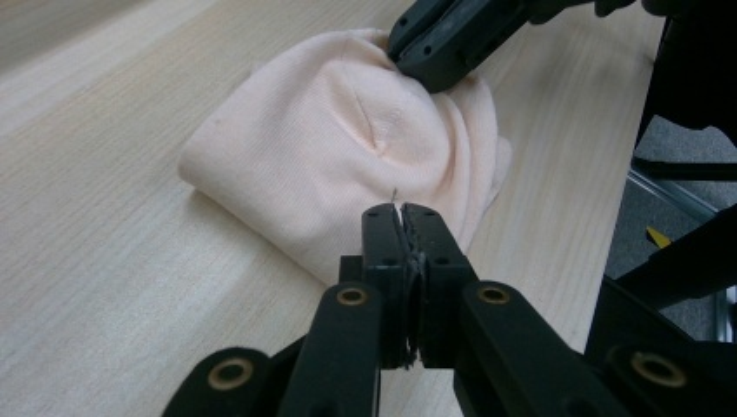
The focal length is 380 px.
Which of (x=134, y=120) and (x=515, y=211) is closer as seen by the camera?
(x=134, y=120)

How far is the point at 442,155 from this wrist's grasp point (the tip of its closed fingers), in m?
0.031

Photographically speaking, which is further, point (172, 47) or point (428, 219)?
point (172, 47)

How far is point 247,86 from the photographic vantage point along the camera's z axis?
0.111m

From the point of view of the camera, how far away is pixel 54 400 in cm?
8.9

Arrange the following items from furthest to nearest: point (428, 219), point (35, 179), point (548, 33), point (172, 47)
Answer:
point (548, 33)
point (172, 47)
point (35, 179)
point (428, 219)

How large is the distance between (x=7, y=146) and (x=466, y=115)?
0.473 ft

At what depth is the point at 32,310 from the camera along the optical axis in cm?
9.5

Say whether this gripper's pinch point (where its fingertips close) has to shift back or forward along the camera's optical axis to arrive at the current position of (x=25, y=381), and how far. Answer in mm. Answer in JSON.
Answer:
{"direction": "back", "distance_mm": 25}

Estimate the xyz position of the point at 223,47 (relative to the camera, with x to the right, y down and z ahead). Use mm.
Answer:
(-57, -63, 146)

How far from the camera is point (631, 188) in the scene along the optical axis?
1156mm

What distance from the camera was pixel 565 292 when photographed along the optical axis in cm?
14.0

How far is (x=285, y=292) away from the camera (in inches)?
4.47

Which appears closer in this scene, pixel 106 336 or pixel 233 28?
pixel 106 336

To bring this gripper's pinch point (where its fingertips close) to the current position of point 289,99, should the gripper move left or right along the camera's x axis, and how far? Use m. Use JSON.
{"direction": "left", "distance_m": 0.034}

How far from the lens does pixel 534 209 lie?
0.504 feet

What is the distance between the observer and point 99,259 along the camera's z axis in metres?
0.104

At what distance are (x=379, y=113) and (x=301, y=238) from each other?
0.047 meters

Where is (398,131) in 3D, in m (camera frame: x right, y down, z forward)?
(0.010, -0.025, 0.122)

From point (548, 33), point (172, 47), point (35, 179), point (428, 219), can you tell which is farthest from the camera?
point (548, 33)

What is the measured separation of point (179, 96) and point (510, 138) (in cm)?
13.5

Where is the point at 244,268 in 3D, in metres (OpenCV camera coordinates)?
(-0.037, 0.018, 0.113)

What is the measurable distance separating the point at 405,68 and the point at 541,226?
8.2cm

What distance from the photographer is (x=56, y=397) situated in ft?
0.292

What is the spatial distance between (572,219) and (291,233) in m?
0.117

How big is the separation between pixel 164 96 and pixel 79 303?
0.072 meters

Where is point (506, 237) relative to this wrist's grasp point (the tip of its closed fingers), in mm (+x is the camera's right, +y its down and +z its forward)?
(43, 3, 31)
